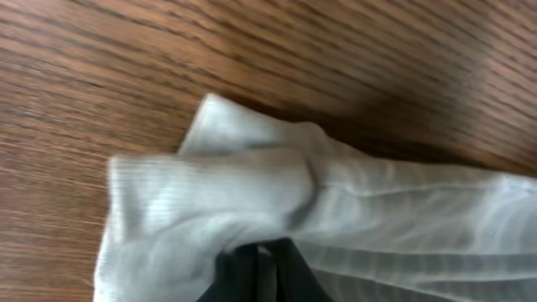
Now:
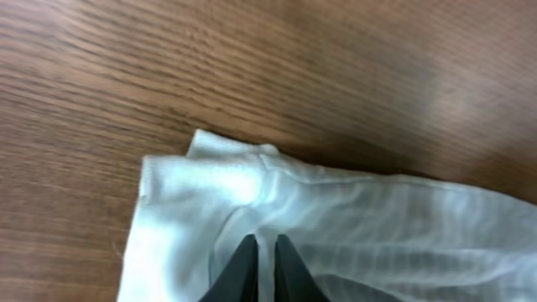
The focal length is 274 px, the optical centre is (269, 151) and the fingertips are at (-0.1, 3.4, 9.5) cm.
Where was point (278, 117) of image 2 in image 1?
[322, 72]
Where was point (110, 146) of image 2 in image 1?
[73, 110]
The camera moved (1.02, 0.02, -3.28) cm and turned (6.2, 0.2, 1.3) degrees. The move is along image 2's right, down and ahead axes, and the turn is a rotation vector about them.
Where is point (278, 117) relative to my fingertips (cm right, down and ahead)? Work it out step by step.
In image 1: (322, 72)
Lens distortion: small
Without the rotation = (322, 72) rotated by (-6.2, -0.2, -1.3) degrees = (318, 102)
Shift in x = 318 - 278 = 40 px
Pixels from centre = 318 - 269 = 49 px
Depth = (focal length × move right - pixels from centre × move ahead) / shift = (274 × 1.02 - 49 × (-3.28)) / 40 = (279.48 - (-160.72)) / 40 = 440.2 / 40 = 11.0 cm
Right of the camera = (x - centre x) × depth / focal length = (278 - 269) × 11.0 / 274 = 0.4 cm
Down from the camera = (y - centre y) × depth / focal length = (117 - 151) × 11.0 / 274 = -1.4 cm
From the fingertips = (right, down, depth) - fingertips = (0.4, -1.4, 11.0) - (-0.1, 3.4, 9.5) = (0.5, -4.8, 1.5) cm
Between the fingers? no
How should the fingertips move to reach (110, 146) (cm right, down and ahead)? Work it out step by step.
In image 1: (73, 110)
Lens distortion: small
Without the rotation = (73, 110) rotated by (-6.2, -0.2, -1.3) degrees = (73, 144)
Shift in x = 73 - 110 = -37 px
Pixels from centre = 73 - 269 = -196 px
Depth = (focal length × move right - pixels from centre × move ahead) / shift = (274 × 1.02 - (-196) × (-3.28)) / (-37) = (279.48 - 642.88) / (-37) = -363.4 / (-37) = 9.8 cm
Right of the camera = (x - centre x) × depth / focal length = (110 - 269) × 9.8 / 274 = -5.7 cm
Down from the camera = (y - centre y) × depth / focal length = (146 - 151) × 9.8 / 274 = -0.2 cm
From the fingertips = (right, down, depth) - fingertips = (-5.7, -0.2, 9.8) - (-0.1, 3.4, 9.5) = (-5.6, -3.6, 0.3) cm
Between the fingers? no
